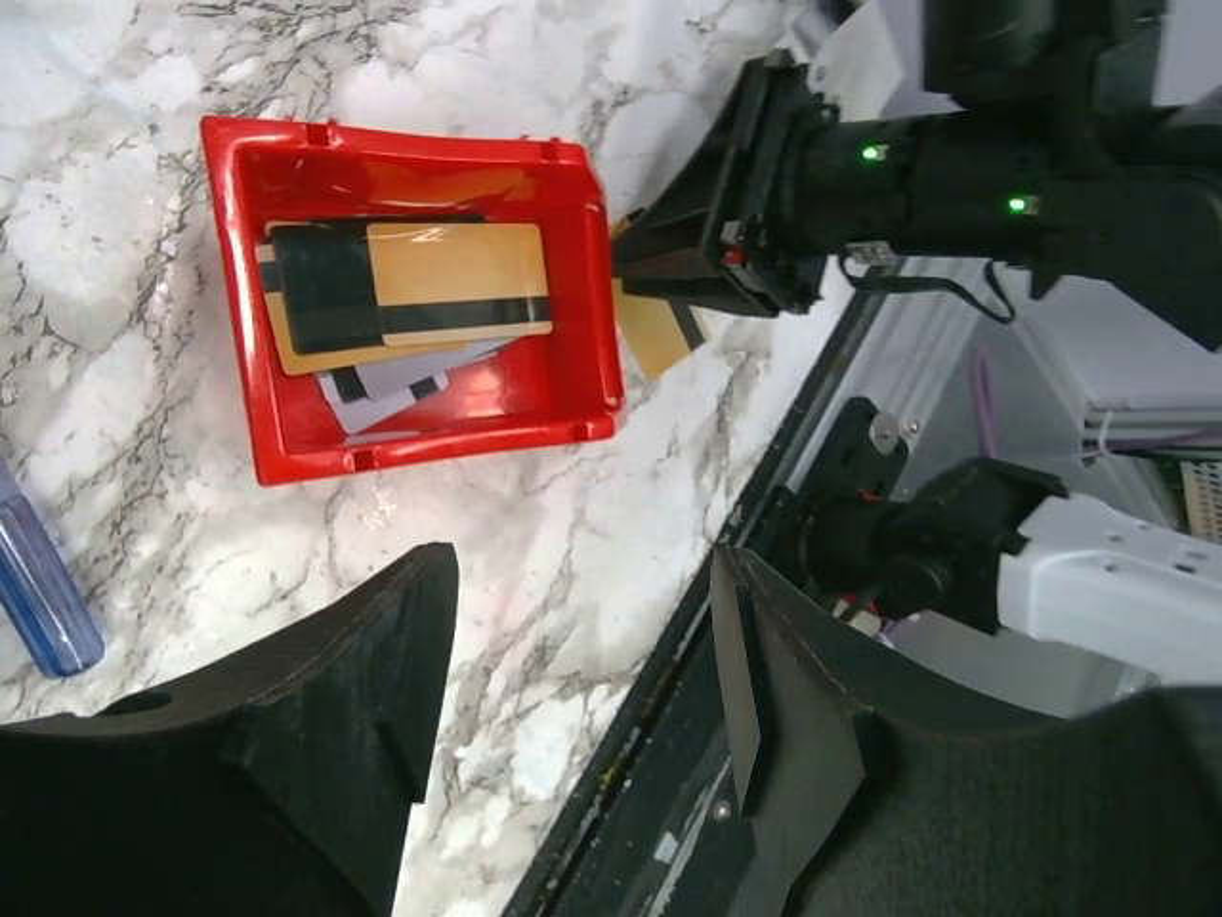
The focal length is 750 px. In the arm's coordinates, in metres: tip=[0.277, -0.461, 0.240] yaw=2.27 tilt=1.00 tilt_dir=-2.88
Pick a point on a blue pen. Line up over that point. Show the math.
Blue pen: at (41, 597)
Going straight down, the gripper lands at: (329, 505)
Offset right in the picture: about -0.103 m
Offset up in the picture: about -0.029 m
Picture right, in the arm's axes = (cos(yaw), sin(yaw)) = (cos(2.27), sin(2.27)) = (-0.644, 0.765)
Picture up, in the arm's axes = (-sin(yaw), cos(yaw)) = (-0.765, -0.644)
Move = offset right * picture right + offset up * picture up = -0.103 * (-0.644, 0.765) + (-0.029) * (-0.765, -0.644) = (0.089, -0.060) m
Target = tip + move = (0.277, -0.461) + (0.089, -0.060) = (0.366, -0.521) m
Length of the move = sqrt(0.089^2 + (-0.060)^2) = 0.107 m
Lined up already (within 0.02 m)? 0.107 >= 0.02, so no
